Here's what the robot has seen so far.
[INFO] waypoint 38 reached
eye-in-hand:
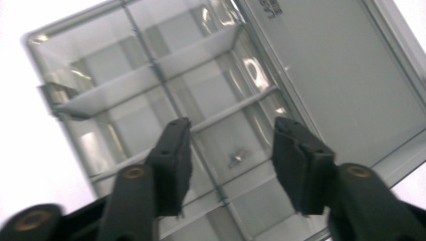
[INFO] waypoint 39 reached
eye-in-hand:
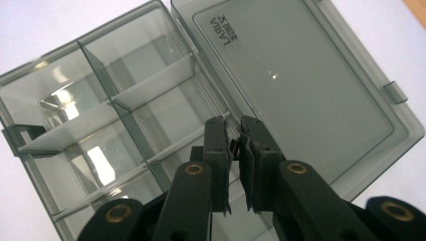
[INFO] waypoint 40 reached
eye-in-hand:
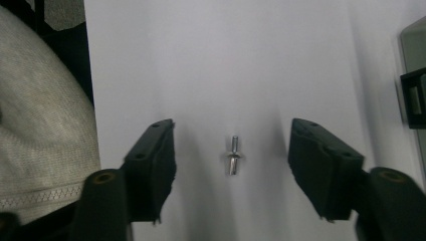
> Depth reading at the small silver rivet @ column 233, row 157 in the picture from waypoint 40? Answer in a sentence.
The small silver rivet @ column 233, row 157 in the picture from waypoint 40 lies at roughly 10.9 centimeters from the camera.
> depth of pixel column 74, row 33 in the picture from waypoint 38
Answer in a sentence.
The range from the camera to pixel column 74, row 33 in the picture from waypoint 38 is 14.6 centimeters.
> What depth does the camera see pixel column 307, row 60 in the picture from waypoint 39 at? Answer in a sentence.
The camera sees pixel column 307, row 60 in the picture from waypoint 39 at a depth of 19.4 centimeters.
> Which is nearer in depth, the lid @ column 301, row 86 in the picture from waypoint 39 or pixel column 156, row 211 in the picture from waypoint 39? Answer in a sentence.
Of the two, the lid @ column 301, row 86 in the picture from waypoint 39 and pixel column 156, row 211 in the picture from waypoint 39, the one nearest the camera is pixel column 156, row 211 in the picture from waypoint 39.
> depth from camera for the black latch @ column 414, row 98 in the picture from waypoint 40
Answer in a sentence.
Measured from the camera, the black latch @ column 414, row 98 in the picture from waypoint 40 is 9.9 centimeters away.
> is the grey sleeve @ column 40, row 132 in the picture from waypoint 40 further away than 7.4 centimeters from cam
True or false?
True.
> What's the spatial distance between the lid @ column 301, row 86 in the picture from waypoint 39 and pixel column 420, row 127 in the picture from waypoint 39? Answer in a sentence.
Pixel column 420, row 127 in the picture from waypoint 39 lies at a distance from the lid @ column 301, row 86 in the picture from waypoint 39 of about 10.9 centimeters.
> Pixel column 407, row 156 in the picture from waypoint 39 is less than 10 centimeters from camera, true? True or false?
False.
